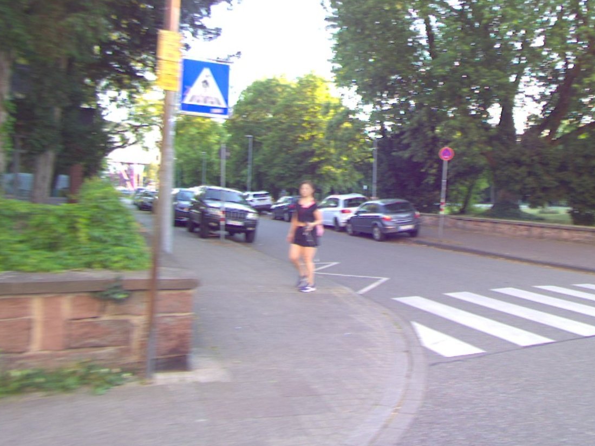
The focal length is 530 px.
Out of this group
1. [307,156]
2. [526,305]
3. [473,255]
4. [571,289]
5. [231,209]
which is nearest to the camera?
[526,305]

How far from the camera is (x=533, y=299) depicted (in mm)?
7986

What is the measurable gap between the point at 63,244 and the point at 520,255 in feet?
40.0

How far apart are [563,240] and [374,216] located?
6.52 m

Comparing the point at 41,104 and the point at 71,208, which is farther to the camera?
the point at 41,104

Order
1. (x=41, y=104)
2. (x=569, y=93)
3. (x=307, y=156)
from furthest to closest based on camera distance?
(x=307, y=156), (x=569, y=93), (x=41, y=104)

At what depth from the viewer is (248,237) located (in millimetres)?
18009

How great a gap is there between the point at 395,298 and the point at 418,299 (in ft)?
1.19

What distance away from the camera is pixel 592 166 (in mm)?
17016

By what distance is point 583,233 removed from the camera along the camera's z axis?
1585 cm

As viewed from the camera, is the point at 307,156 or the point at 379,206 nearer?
the point at 379,206

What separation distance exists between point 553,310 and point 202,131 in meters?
34.0

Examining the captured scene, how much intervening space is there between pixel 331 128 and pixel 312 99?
476cm

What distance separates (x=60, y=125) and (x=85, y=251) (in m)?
11.5

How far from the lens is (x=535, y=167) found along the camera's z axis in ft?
59.4

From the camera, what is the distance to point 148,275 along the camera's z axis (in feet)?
13.6

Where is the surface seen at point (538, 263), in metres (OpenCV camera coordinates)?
(6.05, 0.98, 12.89)

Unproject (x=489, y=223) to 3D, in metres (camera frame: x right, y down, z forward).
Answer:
(7.42, 0.01, 19.97)

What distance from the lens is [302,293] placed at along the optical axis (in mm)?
8284

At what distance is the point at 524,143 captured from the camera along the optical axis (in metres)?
19.4

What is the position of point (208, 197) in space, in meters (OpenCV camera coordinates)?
(-2.89, -0.80, 17.85)

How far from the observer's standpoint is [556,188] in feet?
61.9
